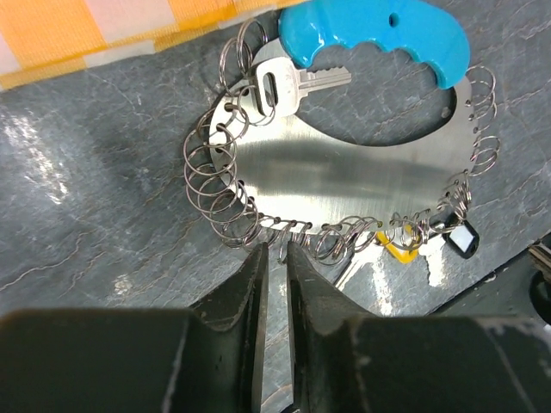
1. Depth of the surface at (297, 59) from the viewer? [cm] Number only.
14.9
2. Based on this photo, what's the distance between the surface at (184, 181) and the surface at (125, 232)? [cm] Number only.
3.4
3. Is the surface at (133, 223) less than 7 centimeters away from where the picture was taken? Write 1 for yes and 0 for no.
0
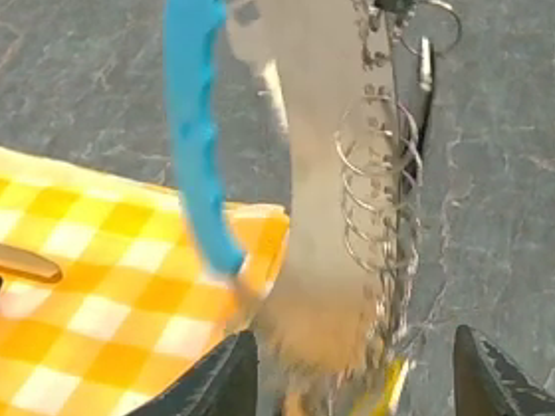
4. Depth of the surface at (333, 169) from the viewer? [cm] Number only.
22.9
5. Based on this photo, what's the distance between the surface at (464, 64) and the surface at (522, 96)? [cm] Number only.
6.0
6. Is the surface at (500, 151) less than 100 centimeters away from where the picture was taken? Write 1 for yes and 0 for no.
1
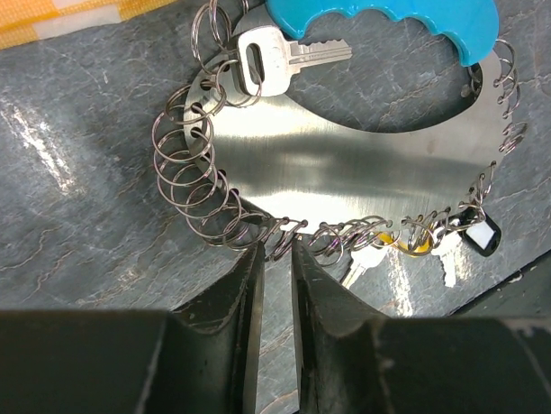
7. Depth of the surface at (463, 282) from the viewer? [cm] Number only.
23.9
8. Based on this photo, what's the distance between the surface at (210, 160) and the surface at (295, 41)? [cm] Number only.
5.7
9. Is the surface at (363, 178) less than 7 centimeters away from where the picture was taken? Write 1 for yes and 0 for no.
0
